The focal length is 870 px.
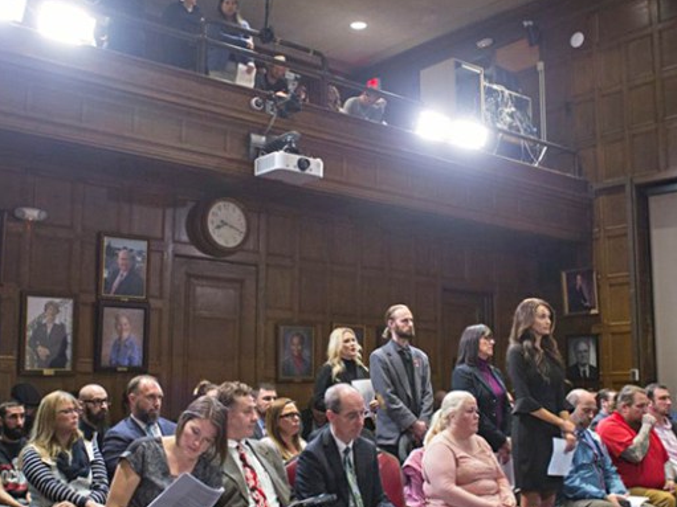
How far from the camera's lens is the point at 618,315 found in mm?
10726

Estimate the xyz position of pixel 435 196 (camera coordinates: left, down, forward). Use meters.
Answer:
(-1.02, -0.60, 9.22)

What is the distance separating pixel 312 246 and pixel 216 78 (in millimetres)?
2417

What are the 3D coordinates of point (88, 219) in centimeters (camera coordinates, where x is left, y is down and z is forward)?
(221, -30, 762)

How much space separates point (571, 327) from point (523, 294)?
2.41ft

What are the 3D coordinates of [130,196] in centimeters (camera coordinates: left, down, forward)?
(190, -52, 790)

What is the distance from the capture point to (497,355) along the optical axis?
1107 cm

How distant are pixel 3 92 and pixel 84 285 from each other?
6.34ft

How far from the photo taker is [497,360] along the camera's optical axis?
11.1m

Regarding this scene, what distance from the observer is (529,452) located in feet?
15.8

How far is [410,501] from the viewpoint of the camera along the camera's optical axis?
15.4 feet

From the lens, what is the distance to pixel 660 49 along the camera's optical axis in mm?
10726

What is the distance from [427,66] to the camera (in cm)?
1314

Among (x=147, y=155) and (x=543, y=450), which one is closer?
(x=543, y=450)

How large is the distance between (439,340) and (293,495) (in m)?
6.32

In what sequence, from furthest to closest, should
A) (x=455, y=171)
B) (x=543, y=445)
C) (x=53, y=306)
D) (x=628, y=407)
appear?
(x=455, y=171), (x=53, y=306), (x=628, y=407), (x=543, y=445)

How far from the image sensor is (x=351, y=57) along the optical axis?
13.7 m

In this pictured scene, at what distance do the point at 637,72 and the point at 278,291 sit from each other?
213 inches

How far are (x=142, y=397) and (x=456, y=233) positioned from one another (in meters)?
6.08

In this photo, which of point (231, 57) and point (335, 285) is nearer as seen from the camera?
point (231, 57)

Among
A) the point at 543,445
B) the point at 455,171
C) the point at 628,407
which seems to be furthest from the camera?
the point at 455,171

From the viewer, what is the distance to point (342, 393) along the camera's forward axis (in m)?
4.10

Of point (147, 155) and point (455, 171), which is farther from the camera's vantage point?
point (455, 171)
